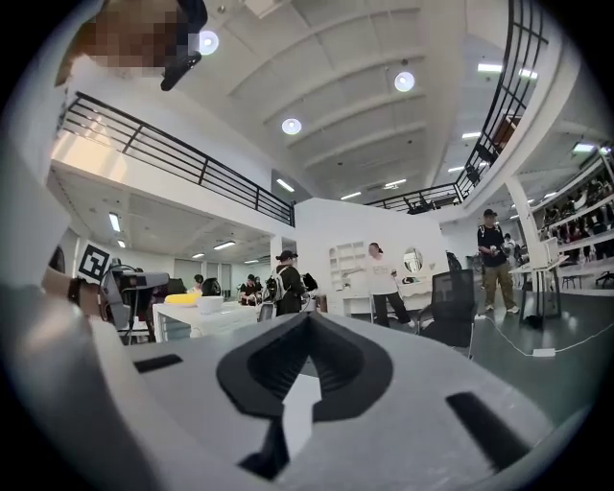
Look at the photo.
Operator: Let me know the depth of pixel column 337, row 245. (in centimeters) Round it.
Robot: 390cm
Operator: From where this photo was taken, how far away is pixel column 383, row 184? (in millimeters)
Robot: 7240mm
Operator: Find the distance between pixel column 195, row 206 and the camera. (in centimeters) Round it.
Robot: 215cm
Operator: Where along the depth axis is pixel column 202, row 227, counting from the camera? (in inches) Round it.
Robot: 133in
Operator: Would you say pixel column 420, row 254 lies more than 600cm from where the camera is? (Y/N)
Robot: N
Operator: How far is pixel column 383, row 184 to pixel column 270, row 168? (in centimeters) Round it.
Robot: 612cm
